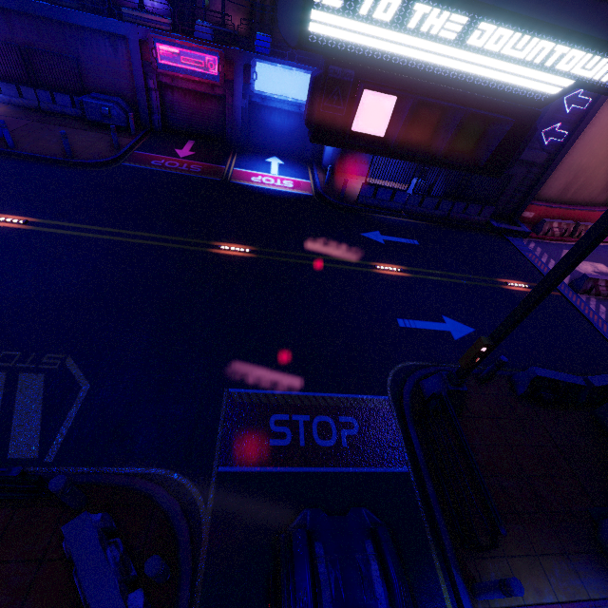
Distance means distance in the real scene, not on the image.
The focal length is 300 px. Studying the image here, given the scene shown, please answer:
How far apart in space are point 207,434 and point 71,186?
479 inches

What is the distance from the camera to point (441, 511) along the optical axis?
20.2ft

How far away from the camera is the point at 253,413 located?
7051 mm

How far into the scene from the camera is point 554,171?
17.5 m

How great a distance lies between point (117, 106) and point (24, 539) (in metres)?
19.3

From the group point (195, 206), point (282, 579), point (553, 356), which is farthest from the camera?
point (195, 206)

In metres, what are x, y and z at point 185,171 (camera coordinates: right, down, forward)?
(-6.02, -6.74, 15.46)

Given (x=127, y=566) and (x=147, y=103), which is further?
(x=147, y=103)

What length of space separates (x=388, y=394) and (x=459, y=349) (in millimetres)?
3489

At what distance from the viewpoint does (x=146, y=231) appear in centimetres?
1125

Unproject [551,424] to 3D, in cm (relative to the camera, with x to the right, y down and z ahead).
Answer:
(671, 326, 824)

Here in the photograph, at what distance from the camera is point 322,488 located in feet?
20.4

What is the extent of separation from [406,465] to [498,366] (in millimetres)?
3832

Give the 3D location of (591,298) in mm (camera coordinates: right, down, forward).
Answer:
(13323, -242, 14094)

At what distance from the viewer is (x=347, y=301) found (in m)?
10.6

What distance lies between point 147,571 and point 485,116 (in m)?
6.97

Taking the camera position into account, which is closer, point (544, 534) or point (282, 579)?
point (282, 579)

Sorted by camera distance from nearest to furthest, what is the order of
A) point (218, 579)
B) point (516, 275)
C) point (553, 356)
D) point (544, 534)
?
point (218, 579) → point (544, 534) → point (553, 356) → point (516, 275)

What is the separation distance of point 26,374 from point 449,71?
929 centimetres

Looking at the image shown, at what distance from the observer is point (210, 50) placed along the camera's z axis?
15.7 m

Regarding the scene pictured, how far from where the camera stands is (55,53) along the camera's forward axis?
15562 millimetres

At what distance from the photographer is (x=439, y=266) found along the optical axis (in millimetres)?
13523

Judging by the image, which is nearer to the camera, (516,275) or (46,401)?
(46,401)
